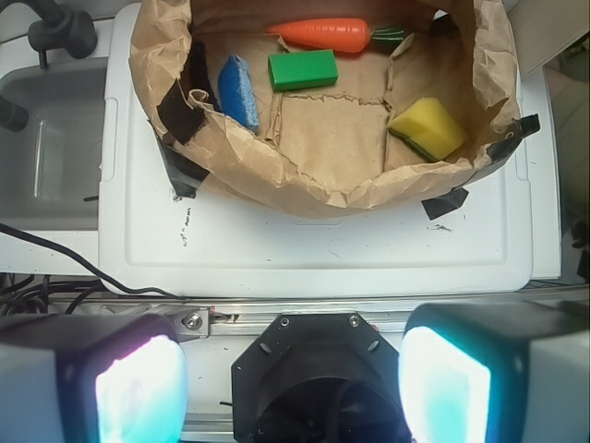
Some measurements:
Report the point-to-point distance between the surface at (226, 350) and the carrot at pixel (324, 34). Report lengths in centimetres. It comes to 30.1 centimeters.
Under 10 centimeters from the camera, the yellow sponge at pixel (427, 127)? True or false? false
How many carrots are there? There is one carrot.
camera to the block at pixel (302, 69) distance pls
Report lengths in centimetres. Its depth is about 27.2 centimeters.
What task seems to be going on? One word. Picking
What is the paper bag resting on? The paper bag is on a white plastic lid or board.
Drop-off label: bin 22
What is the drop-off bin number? Bin 22
Give me the direct distance from the blue sponge at pixel (239, 90) to the surface at (543, 94). Report lengths in centimetres. Best guess: 30.8 centimeters.
